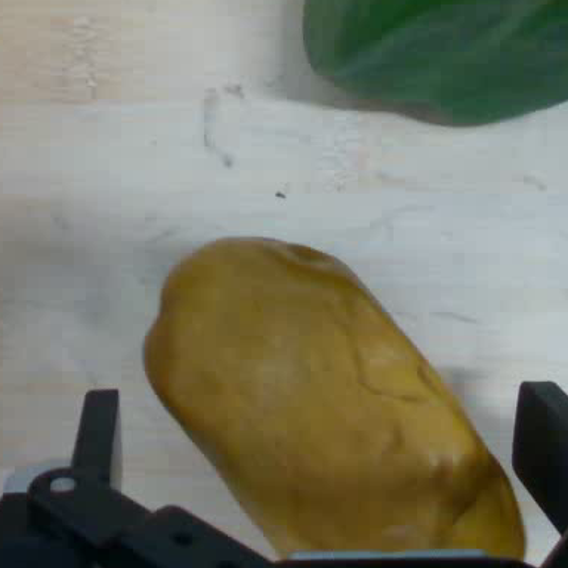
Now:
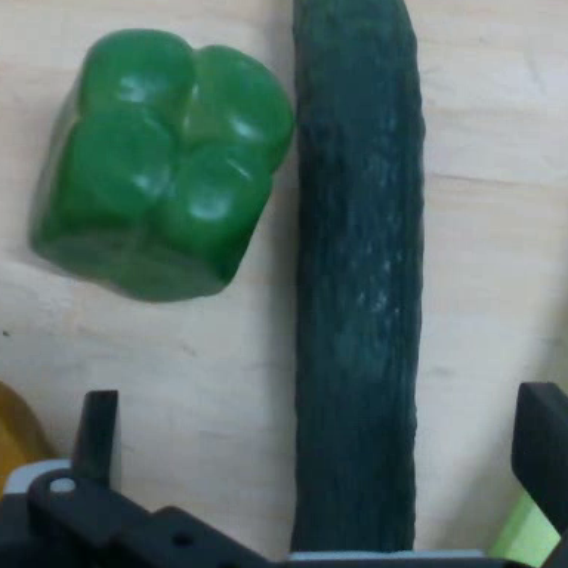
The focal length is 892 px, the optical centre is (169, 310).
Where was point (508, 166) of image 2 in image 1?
out of view
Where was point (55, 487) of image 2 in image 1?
on the gripper
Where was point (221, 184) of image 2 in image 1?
out of view
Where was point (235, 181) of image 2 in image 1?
out of view
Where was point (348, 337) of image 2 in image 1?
out of view
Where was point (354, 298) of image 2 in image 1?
out of view
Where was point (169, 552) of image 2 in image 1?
on the gripper
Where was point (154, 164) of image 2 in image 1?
out of view
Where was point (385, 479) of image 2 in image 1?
out of view
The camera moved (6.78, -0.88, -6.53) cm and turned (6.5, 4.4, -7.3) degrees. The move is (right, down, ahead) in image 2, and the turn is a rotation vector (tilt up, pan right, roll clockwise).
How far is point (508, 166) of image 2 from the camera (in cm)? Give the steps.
In image 1: out of view, so can't triangulate
Depth: about 30.7 cm
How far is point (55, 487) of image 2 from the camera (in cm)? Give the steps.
In image 1: it moves with the camera, so can't triangulate
Depth: about 13.7 cm
